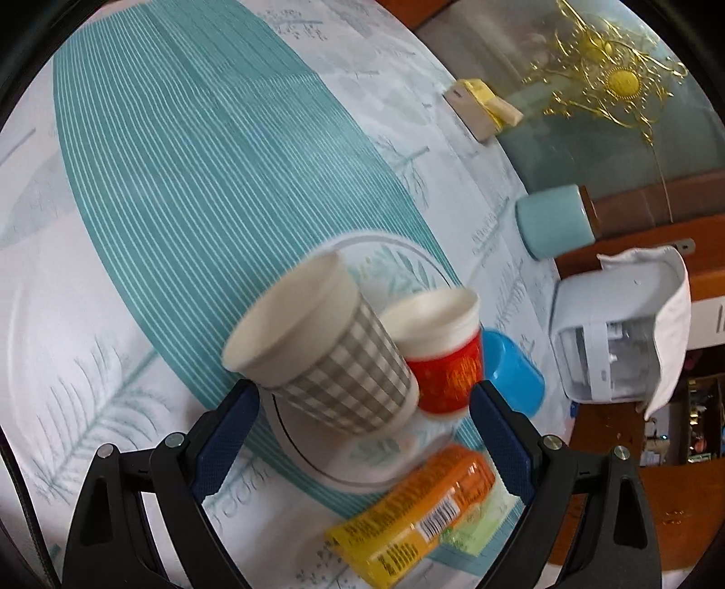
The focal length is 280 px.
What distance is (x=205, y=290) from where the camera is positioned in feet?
0.444

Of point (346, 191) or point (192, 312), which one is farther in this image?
point (346, 191)

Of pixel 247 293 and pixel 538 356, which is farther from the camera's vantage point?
pixel 538 356

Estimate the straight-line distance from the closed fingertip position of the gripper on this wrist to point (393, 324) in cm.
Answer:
4.8

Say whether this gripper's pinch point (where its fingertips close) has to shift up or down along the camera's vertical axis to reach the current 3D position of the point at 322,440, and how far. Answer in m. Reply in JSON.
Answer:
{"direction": "down", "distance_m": 0.050}

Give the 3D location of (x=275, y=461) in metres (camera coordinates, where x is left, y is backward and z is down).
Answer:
(0.051, -0.143, 0.092)

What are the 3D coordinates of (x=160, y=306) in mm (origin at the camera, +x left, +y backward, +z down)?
(105, -119, 0)

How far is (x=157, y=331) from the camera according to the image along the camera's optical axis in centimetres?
11.7

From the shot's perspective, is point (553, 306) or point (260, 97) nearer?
point (260, 97)

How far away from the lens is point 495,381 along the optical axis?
0.665 ft

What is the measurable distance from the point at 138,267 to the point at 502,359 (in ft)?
0.849

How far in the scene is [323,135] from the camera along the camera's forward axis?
19.3cm

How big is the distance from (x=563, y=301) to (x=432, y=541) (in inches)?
18.34

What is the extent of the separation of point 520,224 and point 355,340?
1.357 ft

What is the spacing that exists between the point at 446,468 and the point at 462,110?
18.31 inches

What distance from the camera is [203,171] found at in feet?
0.450

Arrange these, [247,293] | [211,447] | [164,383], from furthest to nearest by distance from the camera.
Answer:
[247,293] > [164,383] > [211,447]

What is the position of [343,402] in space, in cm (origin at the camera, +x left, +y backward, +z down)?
(0.7, -10.9, 3.9)

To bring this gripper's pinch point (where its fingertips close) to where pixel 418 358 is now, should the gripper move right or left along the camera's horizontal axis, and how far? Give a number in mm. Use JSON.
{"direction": "right", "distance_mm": 32}

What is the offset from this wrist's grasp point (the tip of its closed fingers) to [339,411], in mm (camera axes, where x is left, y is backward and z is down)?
(9, 18, 9)

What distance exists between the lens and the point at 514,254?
0.362 meters

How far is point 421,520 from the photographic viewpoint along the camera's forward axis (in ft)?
0.450

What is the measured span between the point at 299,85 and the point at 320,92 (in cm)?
2.1

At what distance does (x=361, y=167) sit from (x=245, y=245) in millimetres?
120

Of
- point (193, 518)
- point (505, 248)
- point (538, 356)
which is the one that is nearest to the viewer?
point (193, 518)

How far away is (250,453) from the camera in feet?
0.446

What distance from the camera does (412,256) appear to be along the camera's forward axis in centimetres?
23.0
